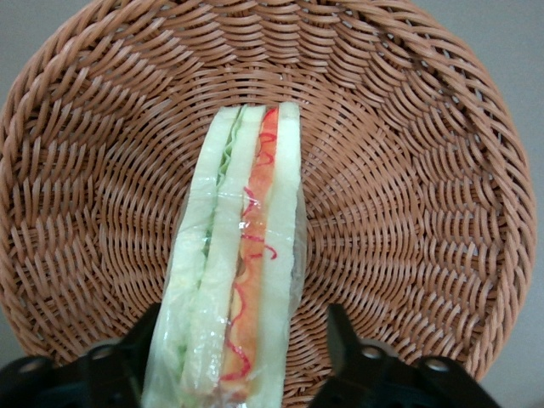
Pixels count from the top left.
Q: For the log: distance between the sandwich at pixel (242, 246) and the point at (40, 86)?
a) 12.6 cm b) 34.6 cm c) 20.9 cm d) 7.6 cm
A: a
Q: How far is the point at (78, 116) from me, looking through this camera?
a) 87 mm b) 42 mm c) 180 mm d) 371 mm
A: c
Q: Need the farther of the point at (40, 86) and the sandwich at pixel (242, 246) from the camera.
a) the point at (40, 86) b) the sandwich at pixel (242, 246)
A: a
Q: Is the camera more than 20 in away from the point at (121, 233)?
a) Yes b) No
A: b
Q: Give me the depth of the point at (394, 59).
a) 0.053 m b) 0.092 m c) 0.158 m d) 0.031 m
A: c
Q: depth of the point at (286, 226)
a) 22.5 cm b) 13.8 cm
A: b
